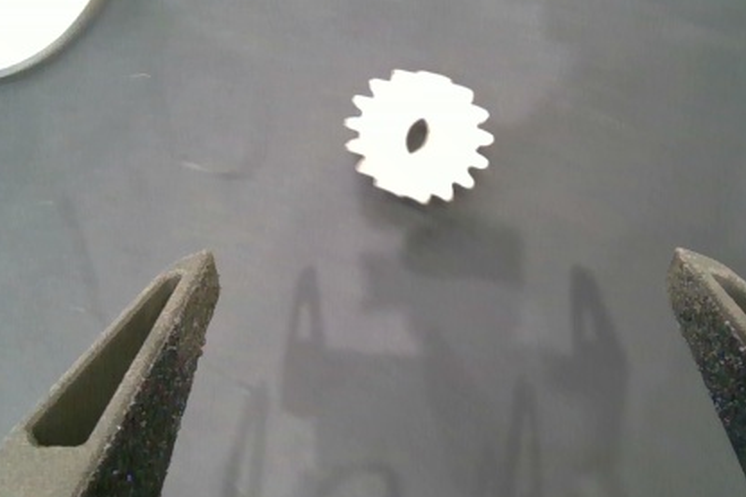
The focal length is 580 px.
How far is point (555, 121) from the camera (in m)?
0.22
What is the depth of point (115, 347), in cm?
9.5
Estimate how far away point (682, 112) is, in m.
0.21
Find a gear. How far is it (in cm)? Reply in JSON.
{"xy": [418, 142], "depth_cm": 20.1}
